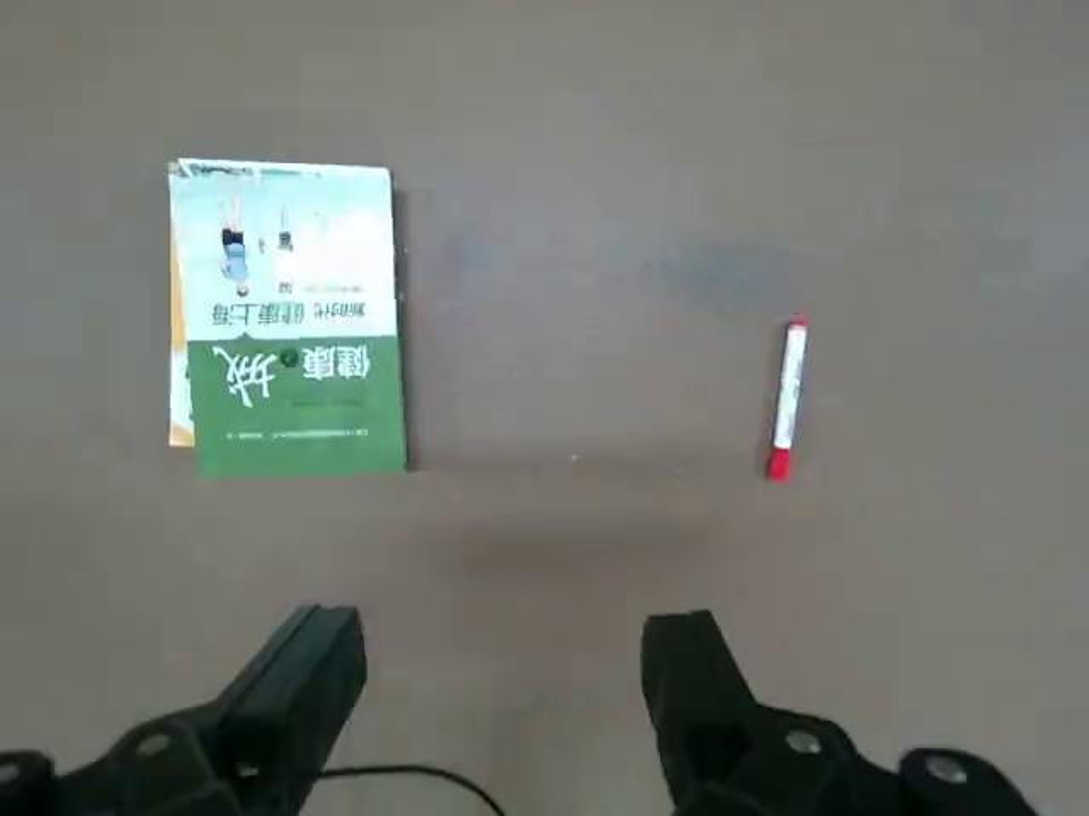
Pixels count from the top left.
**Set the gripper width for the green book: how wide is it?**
0.176 m

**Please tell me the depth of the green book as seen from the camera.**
0.531 m

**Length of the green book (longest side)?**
0.255 m

